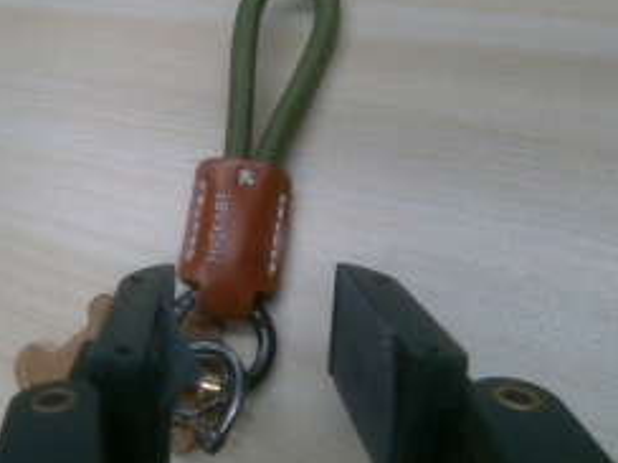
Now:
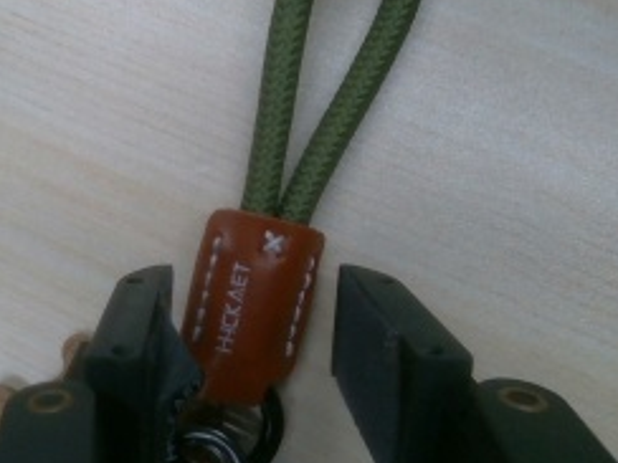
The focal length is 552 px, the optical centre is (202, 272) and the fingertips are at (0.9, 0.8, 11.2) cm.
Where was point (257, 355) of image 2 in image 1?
[242, 266]
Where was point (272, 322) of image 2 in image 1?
[254, 242]
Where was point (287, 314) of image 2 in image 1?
[266, 237]
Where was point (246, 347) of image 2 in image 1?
[233, 260]
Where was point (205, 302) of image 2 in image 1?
[197, 231]
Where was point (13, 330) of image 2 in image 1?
[50, 303]
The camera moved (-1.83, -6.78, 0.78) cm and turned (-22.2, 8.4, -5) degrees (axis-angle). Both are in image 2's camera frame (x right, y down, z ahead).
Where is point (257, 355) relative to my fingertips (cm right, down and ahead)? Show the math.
Match in image 1: (242, 266)
Lens distortion: small
With the camera's turn undone = (242, 266) rotated by (22.2, -8.4, 5) degrees = (170, 40)
Disparity in y = 40 - 355 = -315 px
Pixels from centre = 40 - 272 = -232 px
Depth = (focal length * move down - pixels from centre * move ahead) / disparity = (552 * (-6.78) - (-232) * 0.78) / (-315) = (-3742.56 - (-180.96)) / (-315) = -3561.6 / (-315) = 11.3 cm
Right of the camera = (x - centre x) * depth / focal length = (257 - 202) * 11.3 / 552 = 1.1 cm
Down from the camera = (y - centre y) * depth / focal length = (355 - 272) * 11.3 / 552 = 1.7 cm
Offset = (right, down, depth) - fingertips = (1.1, 1.7, 11.3) - (0.9, 0.8, 11.2) = (0.2, 0.9, 0.1) cm
If I closed now, would that point be between the fingertips? yes
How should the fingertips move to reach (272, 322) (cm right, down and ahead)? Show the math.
Match in image 1: (254, 242)
Lens distortion: small
With the camera's turn undone = (254, 242) rotated by (22.2, -8.4, 5) degrees = (186, 13)
Disparity in y = 13 - 322 = -309 px
Pixels from centre = 13 - 272 = -259 px
Depth = (focal length * move down - pixels from centre * move ahead) / disparity = (552 * (-6.78) - (-259) * 0.78) / (-309) = (-3742.56 - (-202.02)) / (-309) = -3540.54 / (-309) = 11.5 cm
Right of the camera = (x - centre x) * depth / focal length = (272 - 202) * 11.5 / 552 = 1.5 cm
Down from the camera = (y - centre y) * depth / focal length = (322 - 272) * 11.5 / 552 = 1.0 cm
Offset = (right, down, depth) - fingertips = (1.5, 1.0, 11.5) - (0.9, 0.8, 11.2) = (0.6, 0.2, 0.3) cm
If I closed now, would that point be between the fingertips? yes
